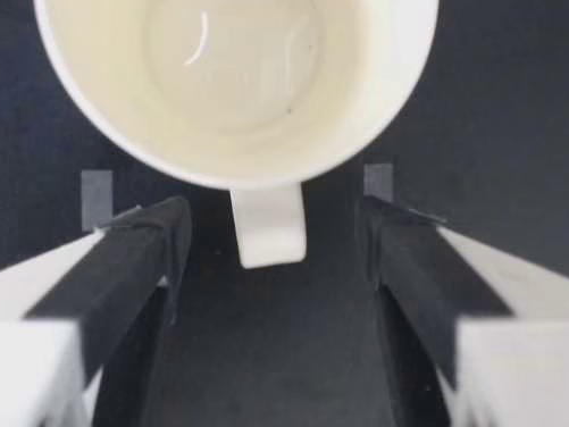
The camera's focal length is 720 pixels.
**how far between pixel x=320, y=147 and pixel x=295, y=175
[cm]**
2.5 centimetres

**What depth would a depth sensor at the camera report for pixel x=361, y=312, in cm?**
24.0 centimetres

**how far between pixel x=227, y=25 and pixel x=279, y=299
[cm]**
8.9 centimetres

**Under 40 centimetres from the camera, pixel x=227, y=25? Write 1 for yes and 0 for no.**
1

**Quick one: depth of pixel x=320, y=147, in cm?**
17.3 centimetres

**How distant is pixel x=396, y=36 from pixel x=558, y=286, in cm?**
10.4 centimetres

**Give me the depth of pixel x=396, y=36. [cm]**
16.9 centimetres

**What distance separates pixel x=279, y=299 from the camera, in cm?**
23.7 centimetres

